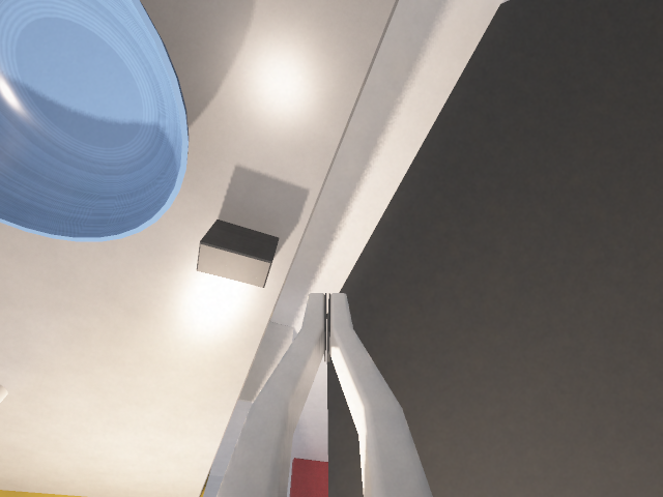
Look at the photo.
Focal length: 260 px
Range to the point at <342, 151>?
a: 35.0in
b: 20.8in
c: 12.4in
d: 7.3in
a
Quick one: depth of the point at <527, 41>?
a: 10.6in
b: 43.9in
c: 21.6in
c
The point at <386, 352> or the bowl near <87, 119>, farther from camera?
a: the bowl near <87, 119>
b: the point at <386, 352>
b
